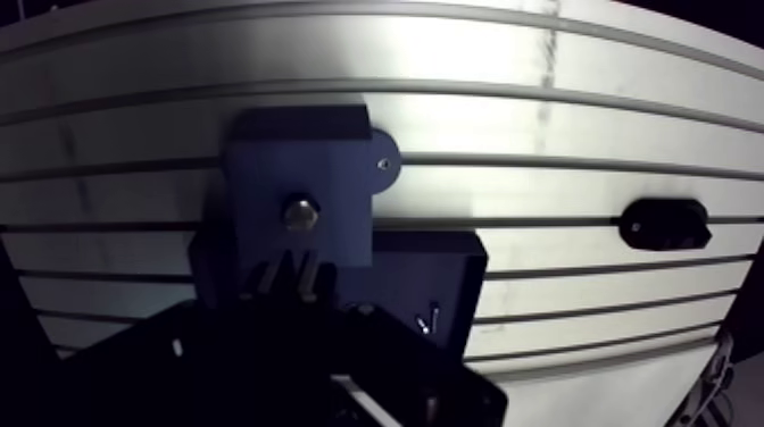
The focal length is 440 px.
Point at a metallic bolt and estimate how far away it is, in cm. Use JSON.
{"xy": [300, 212], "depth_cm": 21.9}
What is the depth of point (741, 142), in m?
0.293
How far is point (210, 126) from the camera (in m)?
0.269
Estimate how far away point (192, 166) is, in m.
0.287
